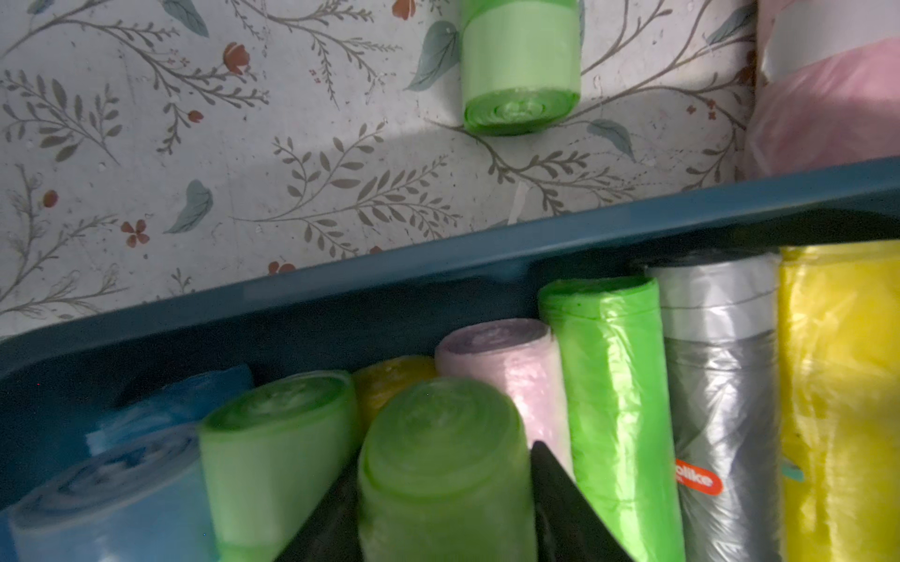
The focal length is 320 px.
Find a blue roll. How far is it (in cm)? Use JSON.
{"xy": [183, 403], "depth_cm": 11.1}
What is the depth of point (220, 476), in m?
0.078
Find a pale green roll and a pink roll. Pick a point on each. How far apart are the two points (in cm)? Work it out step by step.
Pale green roll: at (520, 36), depth ~ 10.5 cm
Pink roll: at (501, 352), depth ~ 10.6 cm
Offset across the image ~ 9.9 cm
Depth offset = 10.6 - 10.5 = 0.1 cm
Total distance = sqrt(offset across the image**2 + depth offset**2) = sqrt(9.9**2 + 0.1**2) = 9.9 cm
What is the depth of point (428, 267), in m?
0.078
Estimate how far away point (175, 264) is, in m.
0.146
